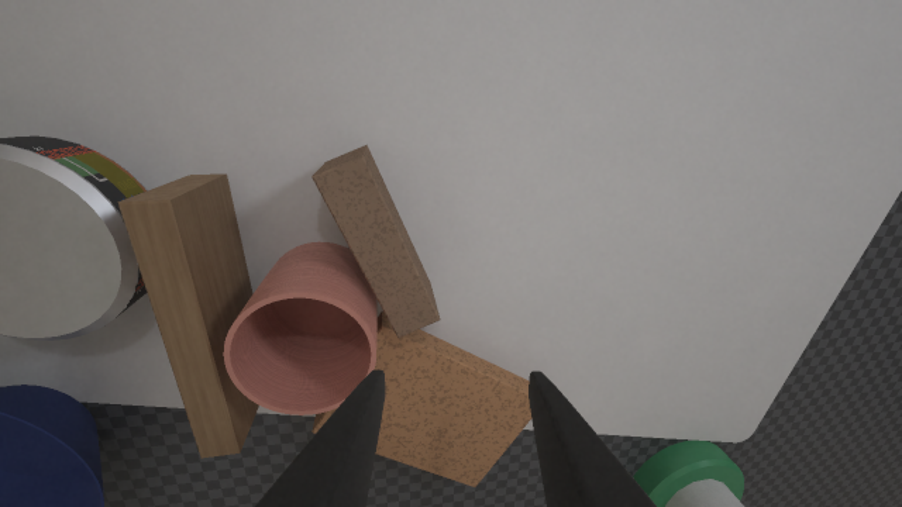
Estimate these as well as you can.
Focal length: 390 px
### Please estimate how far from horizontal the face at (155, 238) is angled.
About 0 deg

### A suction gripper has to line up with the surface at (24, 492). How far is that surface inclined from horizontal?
About 57 deg

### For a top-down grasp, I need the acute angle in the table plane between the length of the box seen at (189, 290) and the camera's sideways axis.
About 89 deg

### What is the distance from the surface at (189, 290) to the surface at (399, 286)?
About 8.2 cm

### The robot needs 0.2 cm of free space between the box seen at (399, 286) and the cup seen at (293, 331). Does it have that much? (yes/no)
Yes

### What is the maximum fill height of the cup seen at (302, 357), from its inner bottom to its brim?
About 6.0 cm

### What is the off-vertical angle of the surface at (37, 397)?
About 33 deg

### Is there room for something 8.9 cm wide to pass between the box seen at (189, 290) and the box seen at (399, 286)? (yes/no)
No

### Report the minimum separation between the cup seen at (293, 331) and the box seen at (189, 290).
About 0.7 cm

